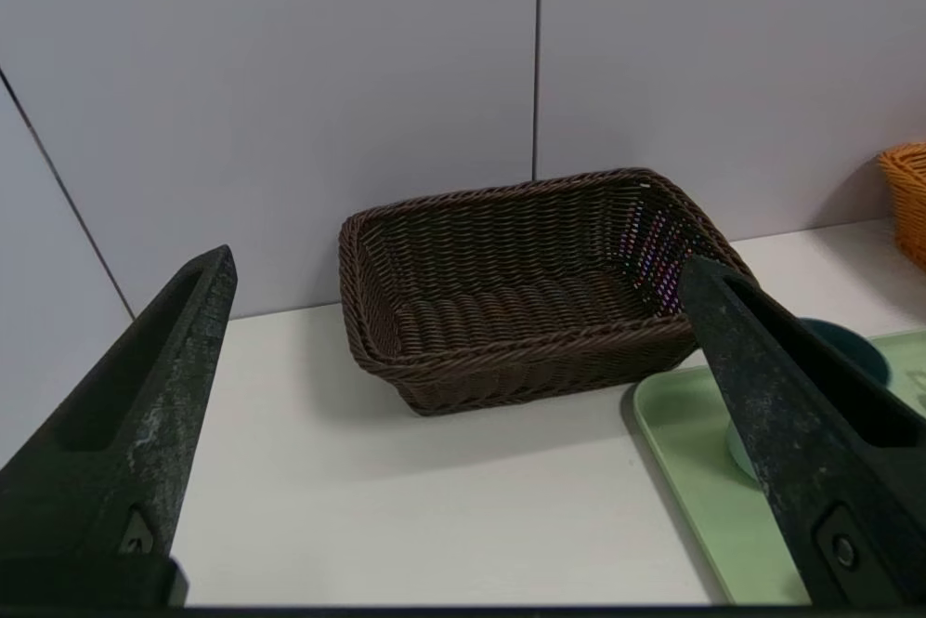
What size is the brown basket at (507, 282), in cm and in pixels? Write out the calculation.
Physical span ≈ 29.6 cm
Edge pixels: (345, 318), (740, 260)
Span in the image = √((740 - 345)² + (318 - 260)²) = 399 px
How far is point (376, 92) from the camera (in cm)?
48.2
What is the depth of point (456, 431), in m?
0.469
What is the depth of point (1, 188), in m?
0.421
